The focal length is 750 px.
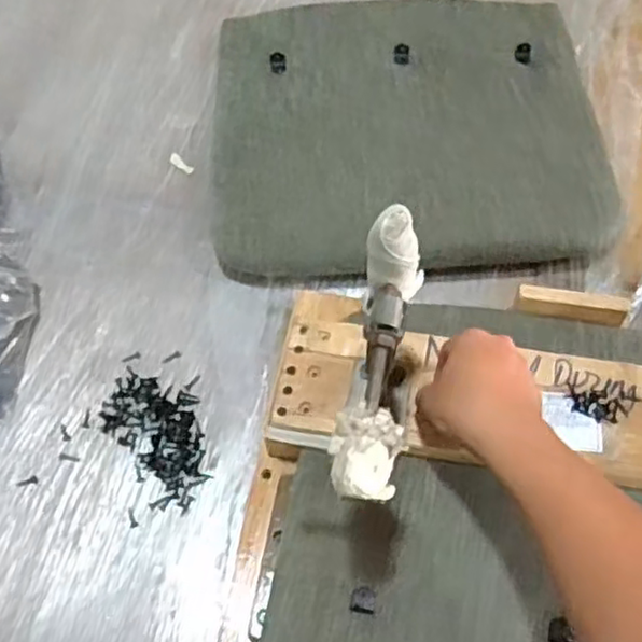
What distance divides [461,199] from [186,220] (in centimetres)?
31.0

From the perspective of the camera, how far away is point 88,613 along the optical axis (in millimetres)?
673

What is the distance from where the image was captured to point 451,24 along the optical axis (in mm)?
891

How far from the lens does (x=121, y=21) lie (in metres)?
0.996

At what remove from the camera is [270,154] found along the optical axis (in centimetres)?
81.4

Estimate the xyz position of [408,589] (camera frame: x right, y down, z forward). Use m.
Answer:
(0.068, 0.207, 0.586)

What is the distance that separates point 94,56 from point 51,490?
1.812 feet

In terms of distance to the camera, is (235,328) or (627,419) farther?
(235,328)

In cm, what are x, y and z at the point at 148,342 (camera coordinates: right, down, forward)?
(-17.7, 2.1, 78.3)

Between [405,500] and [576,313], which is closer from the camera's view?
[405,500]

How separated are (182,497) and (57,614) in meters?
0.137

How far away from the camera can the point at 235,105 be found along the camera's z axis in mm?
859

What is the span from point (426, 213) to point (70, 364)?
393mm

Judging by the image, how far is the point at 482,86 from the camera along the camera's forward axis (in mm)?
846

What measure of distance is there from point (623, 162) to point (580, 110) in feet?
0.255

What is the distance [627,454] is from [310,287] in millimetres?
361

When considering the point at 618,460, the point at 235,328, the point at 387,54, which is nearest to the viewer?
the point at 618,460

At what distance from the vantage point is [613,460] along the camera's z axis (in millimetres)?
594

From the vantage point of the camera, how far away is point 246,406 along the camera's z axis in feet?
2.433

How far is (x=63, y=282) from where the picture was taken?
0.820 meters

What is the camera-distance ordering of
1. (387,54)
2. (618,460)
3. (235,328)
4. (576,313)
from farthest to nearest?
(387,54) → (235,328) → (576,313) → (618,460)

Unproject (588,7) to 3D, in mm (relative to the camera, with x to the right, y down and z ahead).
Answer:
(368, -432, 977)
